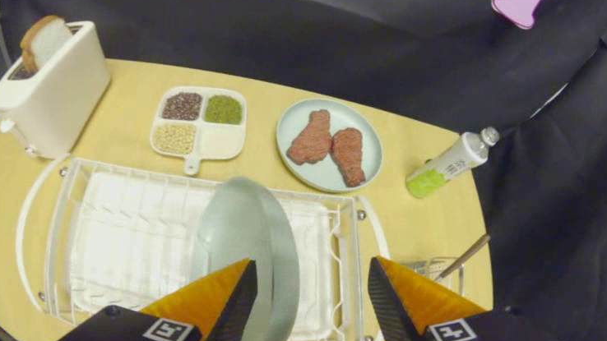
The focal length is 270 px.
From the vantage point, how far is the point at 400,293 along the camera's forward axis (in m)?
0.099

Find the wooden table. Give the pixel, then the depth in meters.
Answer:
(127,142), 0.361 meters

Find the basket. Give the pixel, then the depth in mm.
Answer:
(431,265), 405 mm

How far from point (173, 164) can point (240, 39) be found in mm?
335

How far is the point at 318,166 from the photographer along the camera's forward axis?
0.449 metres

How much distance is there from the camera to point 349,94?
65.3cm

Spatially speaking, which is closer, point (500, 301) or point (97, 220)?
point (97, 220)

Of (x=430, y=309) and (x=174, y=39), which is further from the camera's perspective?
(x=174, y=39)

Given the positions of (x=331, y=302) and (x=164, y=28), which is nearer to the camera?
(x=331, y=302)

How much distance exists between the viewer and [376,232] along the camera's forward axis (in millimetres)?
402

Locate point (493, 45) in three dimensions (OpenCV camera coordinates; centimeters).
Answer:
(47.1, -35.3, 45.5)

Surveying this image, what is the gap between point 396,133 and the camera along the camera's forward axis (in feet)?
1.928

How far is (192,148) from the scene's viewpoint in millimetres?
389

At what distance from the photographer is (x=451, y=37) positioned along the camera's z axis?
46.0cm

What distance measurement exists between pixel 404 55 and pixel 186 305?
63.9 cm

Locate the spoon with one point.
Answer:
(464, 256)

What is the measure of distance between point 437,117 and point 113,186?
0.830 meters

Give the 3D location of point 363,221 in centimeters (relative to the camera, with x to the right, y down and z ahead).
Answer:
(10.0, 9.9, 43.0)

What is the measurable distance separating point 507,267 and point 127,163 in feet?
3.698

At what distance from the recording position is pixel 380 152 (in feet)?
1.582

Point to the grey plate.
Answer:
(251, 253)

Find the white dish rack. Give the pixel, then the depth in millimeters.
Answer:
(127, 244), 288 millimeters
